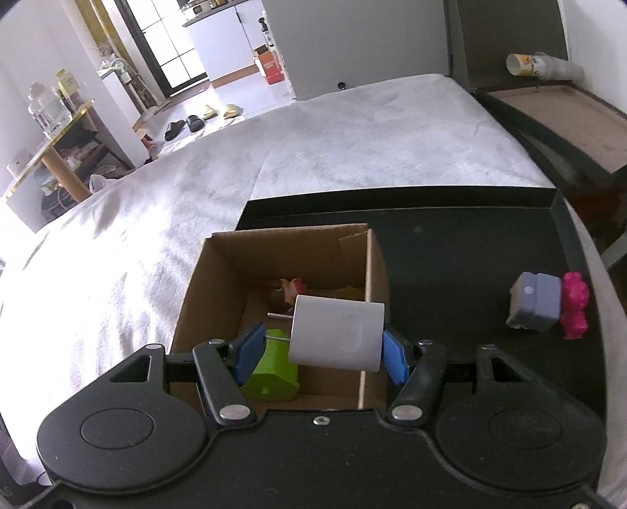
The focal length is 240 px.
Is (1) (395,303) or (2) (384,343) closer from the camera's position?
(2) (384,343)

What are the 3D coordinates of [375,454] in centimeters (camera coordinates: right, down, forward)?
(1.3, 4.4, 3.9)

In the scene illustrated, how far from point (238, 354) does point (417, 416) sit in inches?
2.87

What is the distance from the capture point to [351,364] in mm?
111

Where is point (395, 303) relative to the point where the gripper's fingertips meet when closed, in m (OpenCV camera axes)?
(0.071, 0.006, 0.083)

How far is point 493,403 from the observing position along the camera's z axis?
47 millimetres

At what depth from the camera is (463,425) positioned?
42 millimetres

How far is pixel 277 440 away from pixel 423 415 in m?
0.038

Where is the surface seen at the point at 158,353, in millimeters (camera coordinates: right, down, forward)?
(-64, 39, 77)

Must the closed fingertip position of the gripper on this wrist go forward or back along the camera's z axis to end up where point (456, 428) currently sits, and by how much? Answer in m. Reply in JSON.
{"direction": "back", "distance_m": 0.087}

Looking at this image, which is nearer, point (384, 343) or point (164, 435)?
point (164, 435)

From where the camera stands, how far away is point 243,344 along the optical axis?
10.0cm

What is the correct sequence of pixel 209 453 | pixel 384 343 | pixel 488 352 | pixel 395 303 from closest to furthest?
pixel 209 453 → pixel 488 352 → pixel 384 343 → pixel 395 303

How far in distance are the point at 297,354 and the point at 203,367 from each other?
0.052 metres

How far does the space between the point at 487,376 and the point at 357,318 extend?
2.75 inches

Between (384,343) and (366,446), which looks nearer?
(366,446)

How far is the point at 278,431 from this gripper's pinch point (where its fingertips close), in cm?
8.2

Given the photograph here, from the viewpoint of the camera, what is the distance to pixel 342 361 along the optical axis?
0.366 feet

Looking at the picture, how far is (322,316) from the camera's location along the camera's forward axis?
0.121 m

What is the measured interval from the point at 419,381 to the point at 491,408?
2.7cm

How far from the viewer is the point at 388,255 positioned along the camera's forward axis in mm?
234

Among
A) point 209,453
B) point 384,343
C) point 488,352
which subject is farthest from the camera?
point 384,343

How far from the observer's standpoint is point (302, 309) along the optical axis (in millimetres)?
123

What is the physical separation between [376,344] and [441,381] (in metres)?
0.048

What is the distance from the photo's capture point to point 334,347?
0.375 feet

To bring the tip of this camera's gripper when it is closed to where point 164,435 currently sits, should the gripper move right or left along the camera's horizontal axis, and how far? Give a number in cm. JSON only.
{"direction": "left", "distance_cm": 3.8}

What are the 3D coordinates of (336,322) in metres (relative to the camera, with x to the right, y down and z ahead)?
(0.010, 0.032, 0.119)
